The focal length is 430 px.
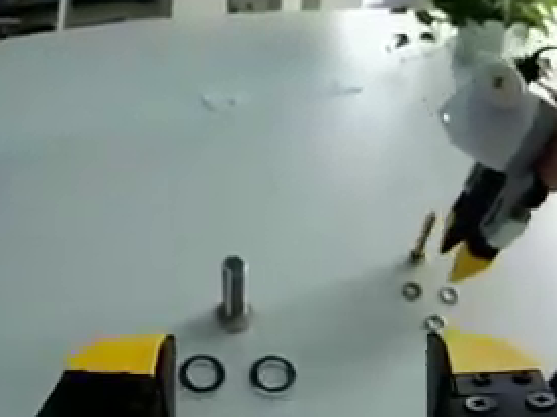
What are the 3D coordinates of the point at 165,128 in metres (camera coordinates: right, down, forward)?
(-0.166, -0.113, 0.604)

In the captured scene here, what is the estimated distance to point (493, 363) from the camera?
87mm

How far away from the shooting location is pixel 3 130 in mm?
566

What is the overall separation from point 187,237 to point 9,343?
207mm

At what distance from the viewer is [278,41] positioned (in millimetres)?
981

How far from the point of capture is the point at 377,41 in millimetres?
1064

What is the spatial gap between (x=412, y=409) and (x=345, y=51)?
0.857 metres

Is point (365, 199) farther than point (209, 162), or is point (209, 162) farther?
point (209, 162)

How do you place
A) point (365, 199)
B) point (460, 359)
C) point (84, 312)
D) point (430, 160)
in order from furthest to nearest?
point (430, 160) > point (365, 199) > point (84, 312) > point (460, 359)

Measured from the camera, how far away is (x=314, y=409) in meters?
0.294

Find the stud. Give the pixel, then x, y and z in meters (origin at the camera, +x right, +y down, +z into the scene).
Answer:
[233,290], at (-0.034, 0.063, 0.326)

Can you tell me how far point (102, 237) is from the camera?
1.366ft

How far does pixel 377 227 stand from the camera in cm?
46.1

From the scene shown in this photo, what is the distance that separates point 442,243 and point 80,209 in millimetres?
383

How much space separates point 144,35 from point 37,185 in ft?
2.125

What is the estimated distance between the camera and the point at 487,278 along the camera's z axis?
405 mm

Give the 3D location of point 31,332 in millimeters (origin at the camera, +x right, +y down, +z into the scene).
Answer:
(-210, 113, 315)

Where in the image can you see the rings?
(203, 373)
